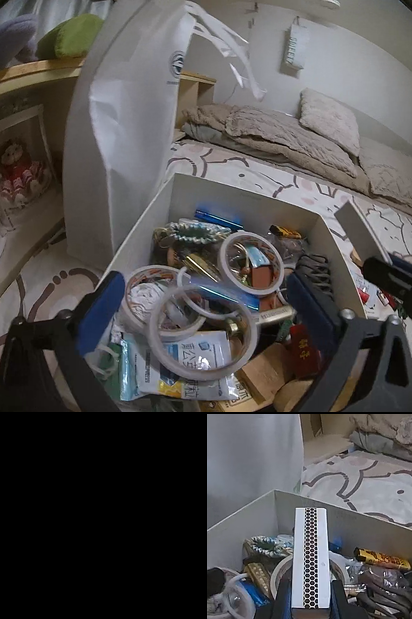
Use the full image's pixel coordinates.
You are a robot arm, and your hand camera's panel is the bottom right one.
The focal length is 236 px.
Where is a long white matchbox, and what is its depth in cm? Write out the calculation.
Position in the image: (311, 558)
Endpoints: (292, 563), (329, 565)
Size in pixels = √((329 − 292)² + (565 − 563)²) = 37 px
Physical size ≈ 1.9 cm
Distance from the camera = focal length × physical size ÷ size in pixels = 236 × 1.9 ÷ 37 = 12.1 cm
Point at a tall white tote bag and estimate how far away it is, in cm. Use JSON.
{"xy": [233, 429], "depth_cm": 31.2}
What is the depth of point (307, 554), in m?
0.123
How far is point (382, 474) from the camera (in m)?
0.672
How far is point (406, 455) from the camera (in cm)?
75.8
